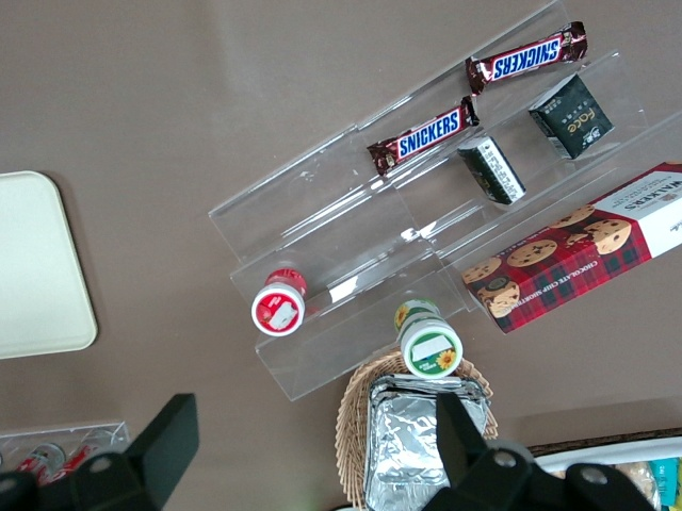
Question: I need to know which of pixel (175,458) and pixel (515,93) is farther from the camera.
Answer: pixel (515,93)

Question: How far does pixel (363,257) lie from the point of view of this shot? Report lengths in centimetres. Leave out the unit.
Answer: 57.4

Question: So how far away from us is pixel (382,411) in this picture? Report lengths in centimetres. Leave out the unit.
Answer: 54.8

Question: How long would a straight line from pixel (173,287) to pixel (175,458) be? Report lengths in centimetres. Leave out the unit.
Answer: 49.6

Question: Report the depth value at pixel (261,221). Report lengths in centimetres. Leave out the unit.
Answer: 56.1

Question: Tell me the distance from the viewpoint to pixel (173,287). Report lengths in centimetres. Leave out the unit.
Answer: 58.4

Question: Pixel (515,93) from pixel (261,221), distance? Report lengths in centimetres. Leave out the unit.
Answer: 36.0

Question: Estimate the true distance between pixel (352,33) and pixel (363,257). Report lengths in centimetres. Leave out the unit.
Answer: 27.9

